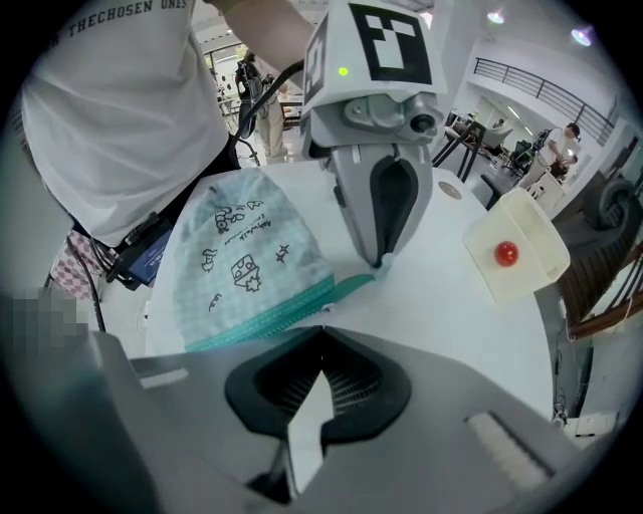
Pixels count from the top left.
pixel column 398, row 229 z distance from camera	0.121 m
the teal zipper at column 272, row 316 camera depth	0.110 m
pixel column 245, row 187 range from camera	0.154 m
pixel column 385, row 264 distance from lens	0.131 m
depth at pixel column 337, row 123	0.080 m
